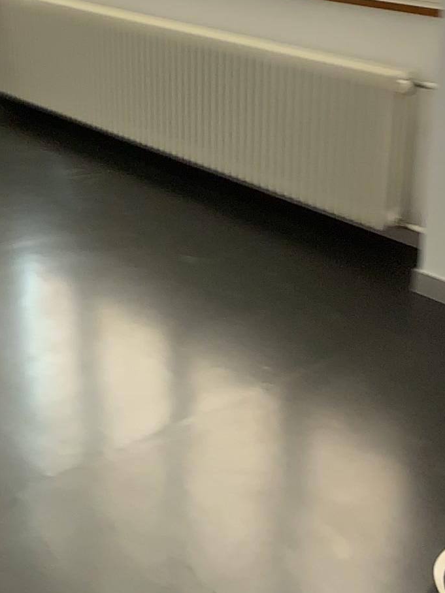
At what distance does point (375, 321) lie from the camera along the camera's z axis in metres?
3.47

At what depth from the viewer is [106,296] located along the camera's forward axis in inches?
142

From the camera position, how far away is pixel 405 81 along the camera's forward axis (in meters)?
3.75

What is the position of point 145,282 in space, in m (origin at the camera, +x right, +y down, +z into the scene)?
(-0.27, -0.05, 3.73)

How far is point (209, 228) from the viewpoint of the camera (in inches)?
166

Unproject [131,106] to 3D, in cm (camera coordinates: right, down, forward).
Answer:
(-44, -91, 491)

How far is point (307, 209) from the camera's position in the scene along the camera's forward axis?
4247 mm

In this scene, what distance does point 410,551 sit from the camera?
244 centimetres

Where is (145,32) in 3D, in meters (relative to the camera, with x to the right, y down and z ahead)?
(-0.35, -1.21, 4.69)

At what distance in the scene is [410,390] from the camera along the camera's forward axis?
307 cm

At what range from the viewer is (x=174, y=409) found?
9.69 feet

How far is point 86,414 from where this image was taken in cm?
292
